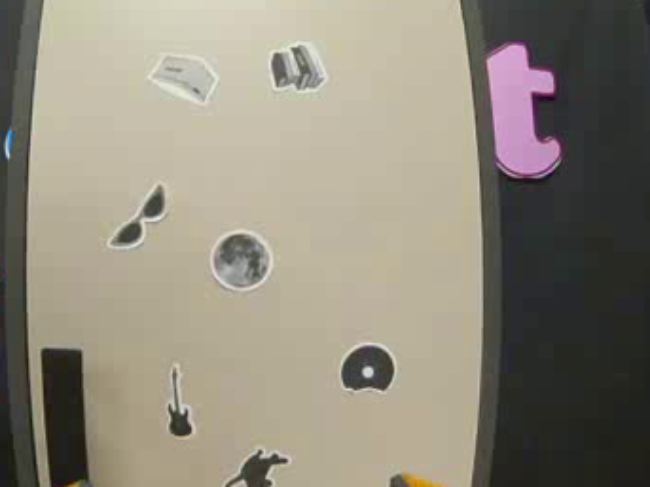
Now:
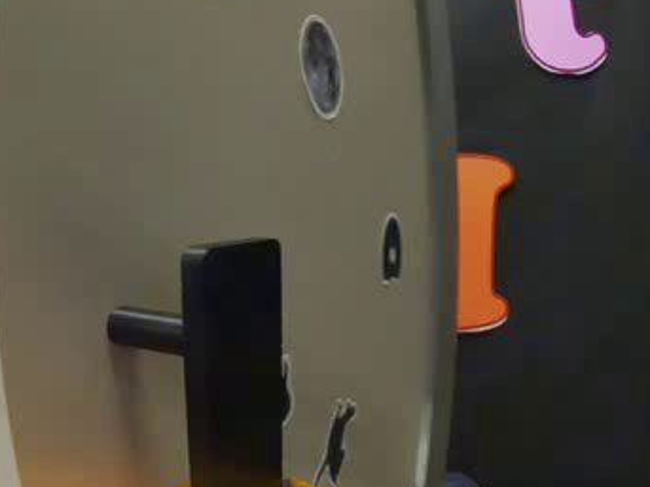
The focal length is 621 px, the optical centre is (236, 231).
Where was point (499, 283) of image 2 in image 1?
hidden
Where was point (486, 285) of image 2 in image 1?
hidden
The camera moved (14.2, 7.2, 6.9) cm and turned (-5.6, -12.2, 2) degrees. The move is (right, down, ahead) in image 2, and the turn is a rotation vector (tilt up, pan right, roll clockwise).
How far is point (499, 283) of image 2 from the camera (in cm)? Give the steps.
Match in image 1: hidden, so can't triangulate
Depth by eye ≈ 84.4 cm
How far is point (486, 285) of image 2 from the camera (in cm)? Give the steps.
Match in image 1: hidden, so can't triangulate
Depth by eye ≈ 84.7 cm
